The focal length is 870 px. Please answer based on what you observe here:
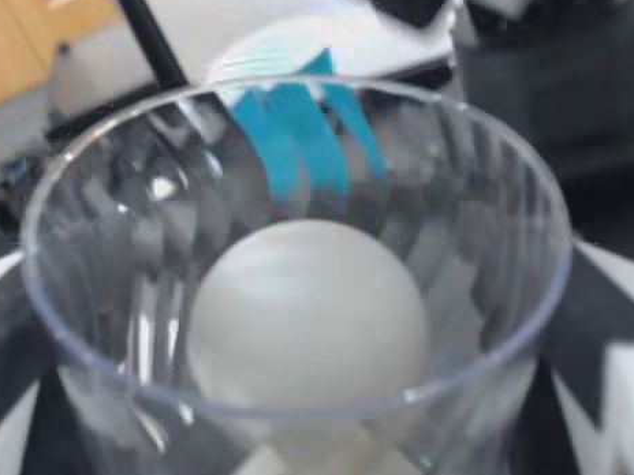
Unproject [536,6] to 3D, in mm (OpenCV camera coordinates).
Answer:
(129, -136, 516)

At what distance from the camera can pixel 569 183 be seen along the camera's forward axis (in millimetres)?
516

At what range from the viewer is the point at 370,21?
0.904 m

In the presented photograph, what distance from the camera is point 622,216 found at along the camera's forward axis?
50.2 centimetres

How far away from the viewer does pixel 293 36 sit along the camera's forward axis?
0.638 metres

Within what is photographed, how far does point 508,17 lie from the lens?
52.4cm

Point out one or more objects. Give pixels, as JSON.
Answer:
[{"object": "ball", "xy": [305, 313]}]

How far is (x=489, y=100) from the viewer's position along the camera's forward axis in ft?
1.772

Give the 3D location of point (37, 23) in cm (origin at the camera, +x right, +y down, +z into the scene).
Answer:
(-111.2, -85.3, 342.5)

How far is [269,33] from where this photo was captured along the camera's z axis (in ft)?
2.133

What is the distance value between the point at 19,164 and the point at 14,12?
2810mm

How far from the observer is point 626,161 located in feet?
1.670
